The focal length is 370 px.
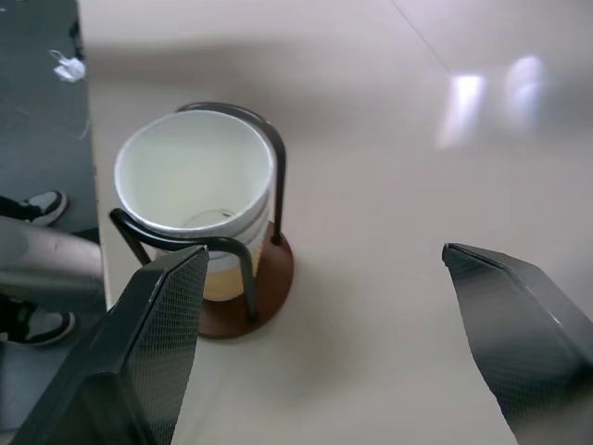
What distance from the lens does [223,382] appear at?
23.7cm

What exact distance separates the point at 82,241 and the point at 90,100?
0.197m

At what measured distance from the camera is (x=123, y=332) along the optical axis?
6.1 centimetres

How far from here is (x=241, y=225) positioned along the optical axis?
6.71 inches

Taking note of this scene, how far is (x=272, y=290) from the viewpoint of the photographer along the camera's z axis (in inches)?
10.48

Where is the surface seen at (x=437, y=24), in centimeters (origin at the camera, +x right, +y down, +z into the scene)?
(18.8, -25.5, 46.9)

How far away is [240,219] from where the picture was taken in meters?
0.166

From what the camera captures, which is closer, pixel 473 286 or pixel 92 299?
pixel 473 286

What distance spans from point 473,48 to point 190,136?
0.410 m

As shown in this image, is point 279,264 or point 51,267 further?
point 51,267

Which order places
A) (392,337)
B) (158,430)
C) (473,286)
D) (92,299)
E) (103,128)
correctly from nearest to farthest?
(158,430)
(473,286)
(392,337)
(103,128)
(92,299)

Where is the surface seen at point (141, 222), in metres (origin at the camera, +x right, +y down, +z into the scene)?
(-0.066, 0.000, 0.160)

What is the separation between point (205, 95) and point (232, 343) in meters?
0.254

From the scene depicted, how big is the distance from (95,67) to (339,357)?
0.390m

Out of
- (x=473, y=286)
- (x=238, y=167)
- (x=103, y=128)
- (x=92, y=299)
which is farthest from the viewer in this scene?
(x=92, y=299)

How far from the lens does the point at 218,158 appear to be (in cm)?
20.3

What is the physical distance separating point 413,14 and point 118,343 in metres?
0.549

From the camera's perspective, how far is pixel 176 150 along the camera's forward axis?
0.193 metres

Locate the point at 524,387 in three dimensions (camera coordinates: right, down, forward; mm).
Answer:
(45, 32, 70)

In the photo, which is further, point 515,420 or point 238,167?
point 238,167

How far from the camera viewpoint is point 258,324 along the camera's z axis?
254 millimetres

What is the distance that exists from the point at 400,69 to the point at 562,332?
411 millimetres

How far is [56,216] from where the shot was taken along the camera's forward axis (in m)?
1.152
